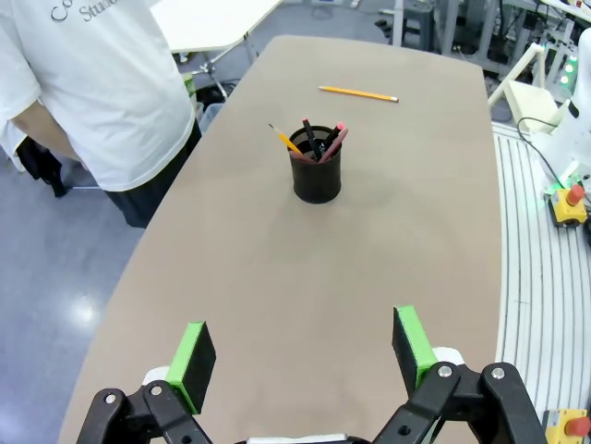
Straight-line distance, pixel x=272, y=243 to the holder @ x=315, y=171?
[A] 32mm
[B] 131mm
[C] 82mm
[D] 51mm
[B] 131mm
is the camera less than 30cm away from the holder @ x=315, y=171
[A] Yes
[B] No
[B] No
